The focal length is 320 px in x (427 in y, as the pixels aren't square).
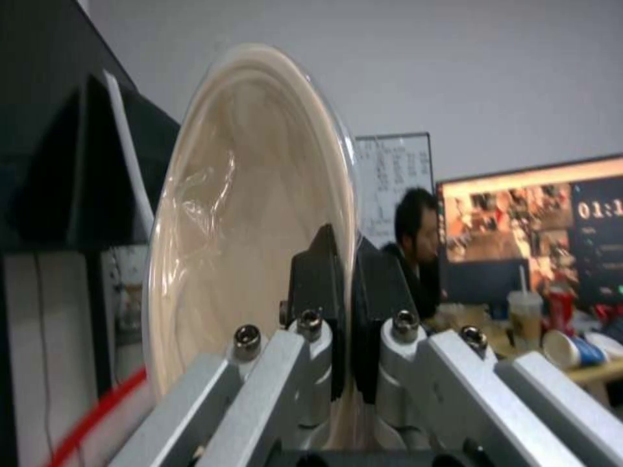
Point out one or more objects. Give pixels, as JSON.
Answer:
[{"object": "bowl", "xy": [254, 214]}]

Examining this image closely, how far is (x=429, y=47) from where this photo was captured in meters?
2.659

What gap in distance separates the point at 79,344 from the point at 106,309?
153 millimetres

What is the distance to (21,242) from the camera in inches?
25.51

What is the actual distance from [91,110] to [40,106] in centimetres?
20.9

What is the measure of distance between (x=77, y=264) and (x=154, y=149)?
383mm

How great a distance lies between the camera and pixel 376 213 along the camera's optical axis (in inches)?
103.46

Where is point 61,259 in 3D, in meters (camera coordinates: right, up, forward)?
(-0.766, -0.061, 0.951)

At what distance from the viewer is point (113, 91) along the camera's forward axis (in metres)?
0.999

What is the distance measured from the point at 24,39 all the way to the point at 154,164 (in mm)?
482

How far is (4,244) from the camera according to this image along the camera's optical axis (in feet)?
1.997

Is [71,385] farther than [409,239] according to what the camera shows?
No

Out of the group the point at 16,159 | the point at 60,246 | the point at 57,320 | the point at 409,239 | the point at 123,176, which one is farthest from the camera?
the point at 409,239

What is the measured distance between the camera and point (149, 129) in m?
1.145

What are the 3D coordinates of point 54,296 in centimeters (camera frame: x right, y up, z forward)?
(-75.5, -14.0, 91.2)

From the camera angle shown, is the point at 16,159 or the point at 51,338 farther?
the point at 51,338

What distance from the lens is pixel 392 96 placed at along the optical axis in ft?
8.718

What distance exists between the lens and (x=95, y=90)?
93.6 centimetres
